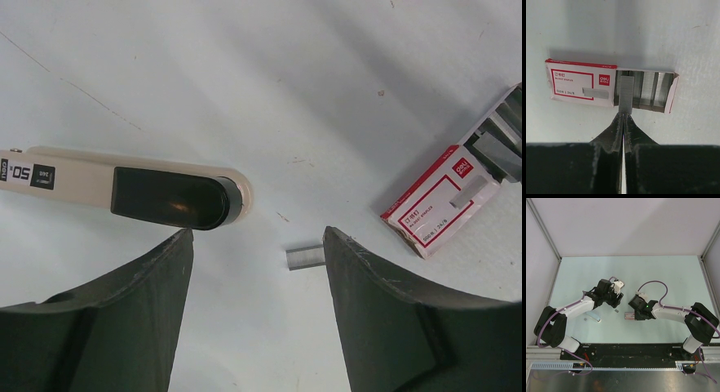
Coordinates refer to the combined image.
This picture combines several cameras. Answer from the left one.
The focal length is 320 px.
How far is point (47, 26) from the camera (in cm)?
21.2
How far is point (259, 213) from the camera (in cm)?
22.2
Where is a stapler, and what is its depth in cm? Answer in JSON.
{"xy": [122, 188], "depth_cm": 17.1}
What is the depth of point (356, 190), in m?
0.22
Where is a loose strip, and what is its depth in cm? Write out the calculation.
Pixel: (304, 258)
Edges: (303, 247), (307, 267)
Apparent size = sqrt((307 - 303)^2 + (267 - 247)^2) = 20 px
Real size: about 1.5 cm
Distance = focal length * real size / apparent size = 320 * 1.5 / 20 = 24.0 cm
